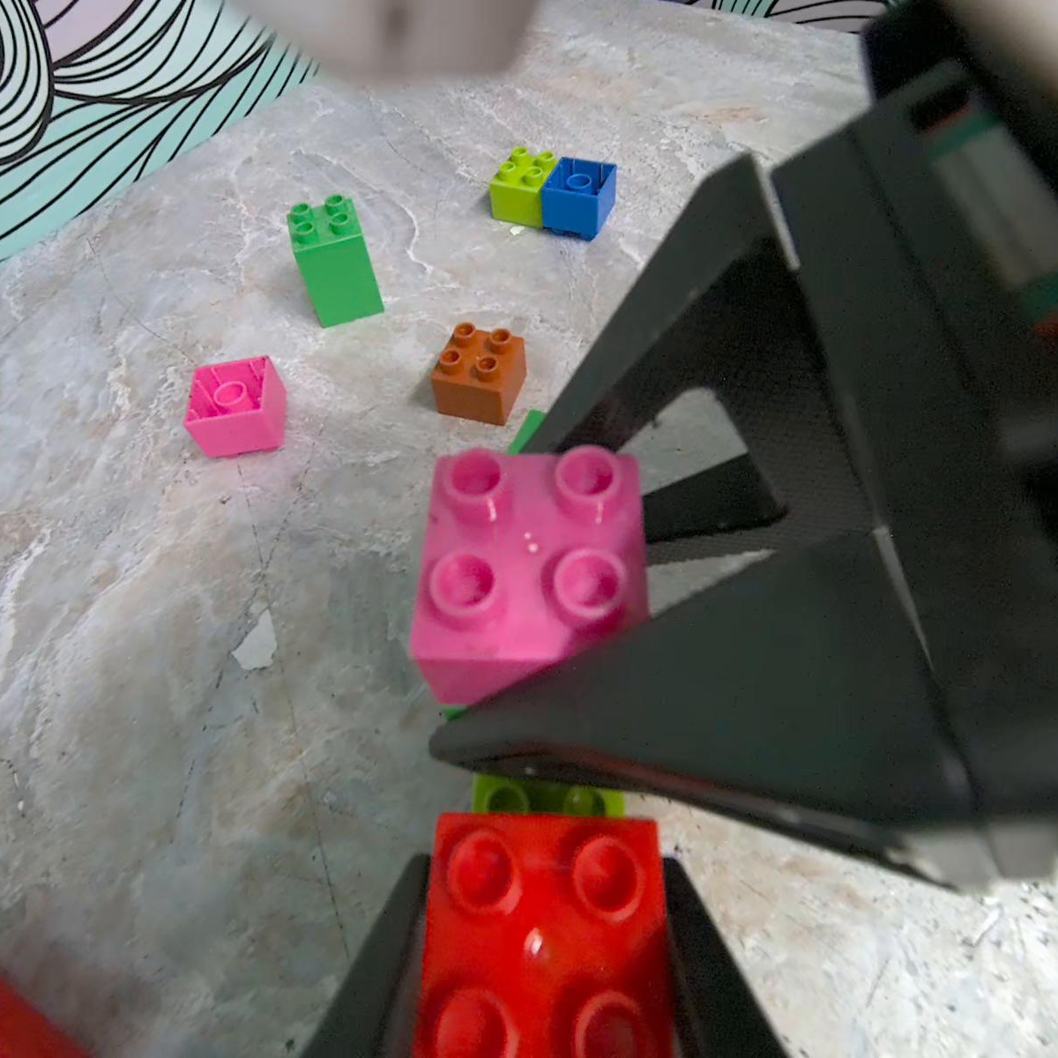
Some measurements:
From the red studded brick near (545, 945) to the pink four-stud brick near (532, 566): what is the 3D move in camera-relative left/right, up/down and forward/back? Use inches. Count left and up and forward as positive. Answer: (+0.1, +1.7, +0.2)
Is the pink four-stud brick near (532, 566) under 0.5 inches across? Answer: nope
